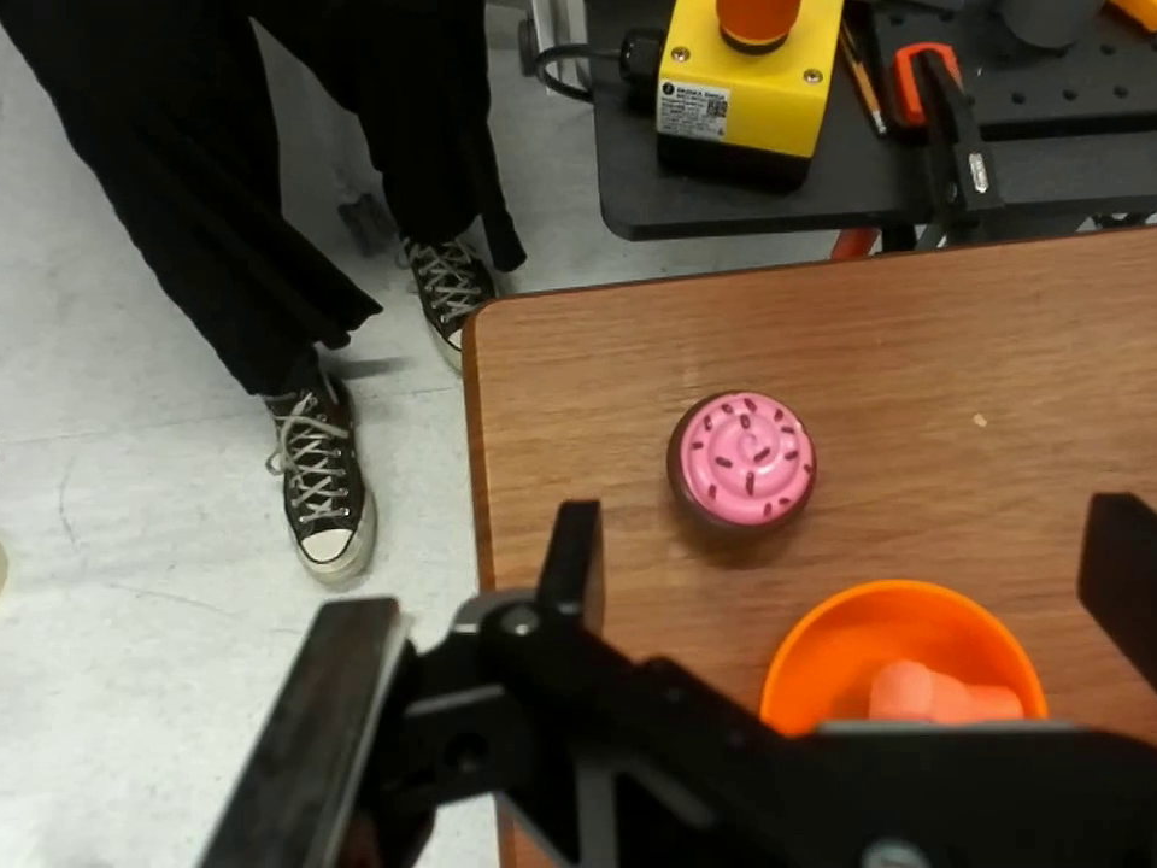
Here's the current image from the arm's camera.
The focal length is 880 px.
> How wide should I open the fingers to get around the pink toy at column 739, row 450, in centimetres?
4.9 cm.
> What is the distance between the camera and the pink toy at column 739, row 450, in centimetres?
27.9 cm.
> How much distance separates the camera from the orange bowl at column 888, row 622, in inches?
11.9 in.
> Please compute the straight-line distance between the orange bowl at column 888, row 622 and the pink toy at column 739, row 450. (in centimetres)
8.3 cm.
